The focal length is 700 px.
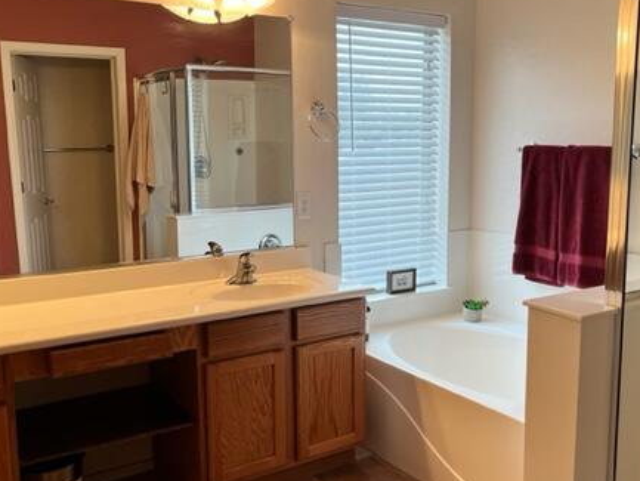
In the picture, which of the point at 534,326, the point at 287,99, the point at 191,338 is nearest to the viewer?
the point at 534,326

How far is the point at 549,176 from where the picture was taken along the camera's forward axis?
126 inches

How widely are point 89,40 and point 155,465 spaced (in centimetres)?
172

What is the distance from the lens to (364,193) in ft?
11.6

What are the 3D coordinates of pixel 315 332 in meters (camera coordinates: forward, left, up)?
(2.78, 0.02, -0.36)

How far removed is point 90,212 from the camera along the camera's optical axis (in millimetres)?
2749

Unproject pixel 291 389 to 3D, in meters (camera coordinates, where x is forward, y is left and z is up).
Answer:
(2.76, 0.11, -0.59)

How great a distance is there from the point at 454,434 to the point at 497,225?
4.45ft

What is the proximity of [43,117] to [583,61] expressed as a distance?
2279mm

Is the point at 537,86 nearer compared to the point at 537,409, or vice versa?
the point at 537,409

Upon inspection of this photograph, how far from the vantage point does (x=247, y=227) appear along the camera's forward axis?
3.14m

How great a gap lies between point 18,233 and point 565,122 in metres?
2.38

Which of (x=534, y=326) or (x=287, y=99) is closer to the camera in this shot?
(x=534, y=326)

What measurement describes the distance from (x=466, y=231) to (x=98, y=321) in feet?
6.90

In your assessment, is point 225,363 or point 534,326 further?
point 225,363

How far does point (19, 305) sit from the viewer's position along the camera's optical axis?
2.64 metres

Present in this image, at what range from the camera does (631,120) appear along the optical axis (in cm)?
202

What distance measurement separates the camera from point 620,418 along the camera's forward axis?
2.08 metres

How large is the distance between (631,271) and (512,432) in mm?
727

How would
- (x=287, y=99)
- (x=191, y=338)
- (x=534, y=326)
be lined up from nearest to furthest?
(x=534, y=326) < (x=191, y=338) < (x=287, y=99)

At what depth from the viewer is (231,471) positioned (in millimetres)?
2662

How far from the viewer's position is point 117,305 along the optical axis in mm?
2628

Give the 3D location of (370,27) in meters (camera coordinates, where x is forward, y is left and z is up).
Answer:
(3.42, -0.25, 1.04)
